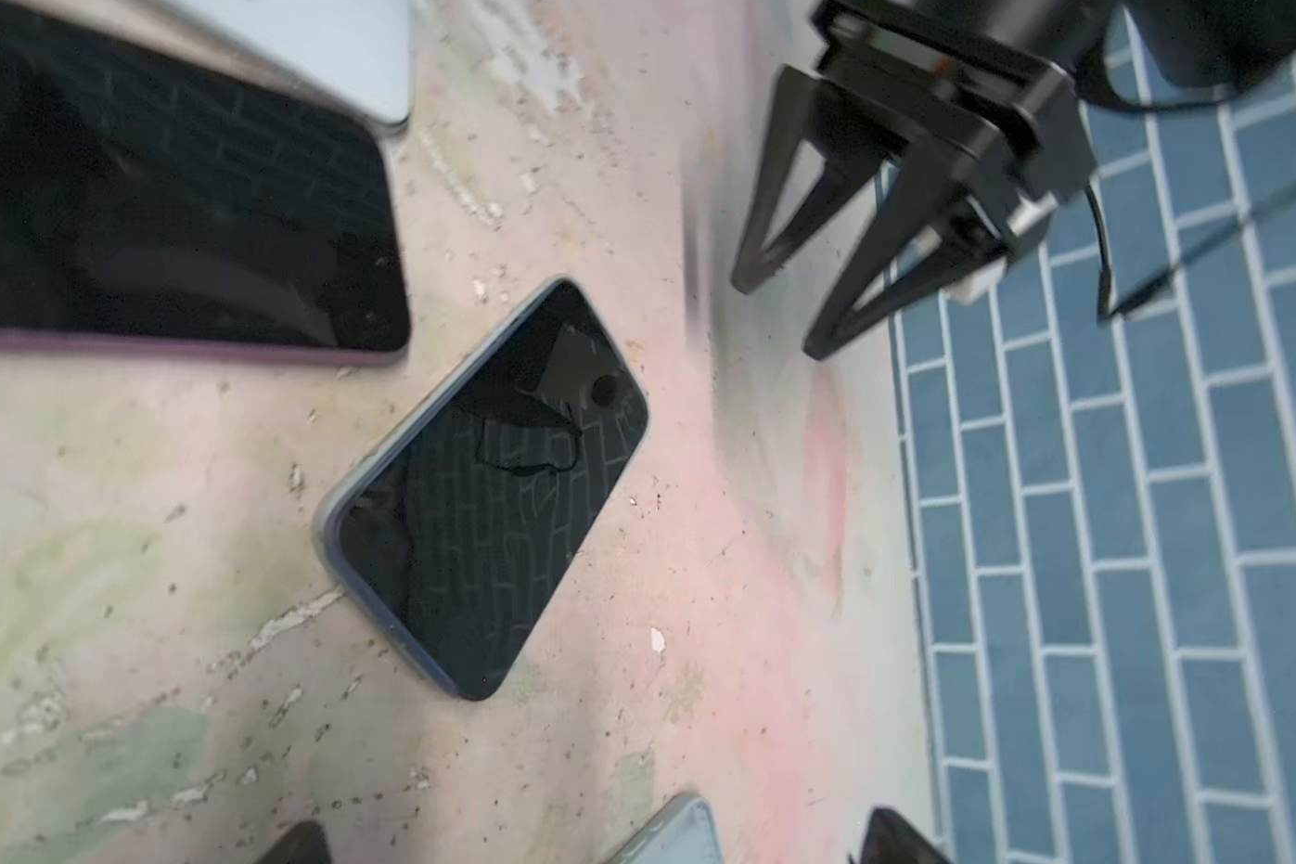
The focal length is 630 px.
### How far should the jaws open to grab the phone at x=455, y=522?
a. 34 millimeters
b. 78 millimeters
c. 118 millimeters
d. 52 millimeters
b. 78 millimeters

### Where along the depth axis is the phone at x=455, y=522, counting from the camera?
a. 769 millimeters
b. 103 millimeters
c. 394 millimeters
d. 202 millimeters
d. 202 millimeters

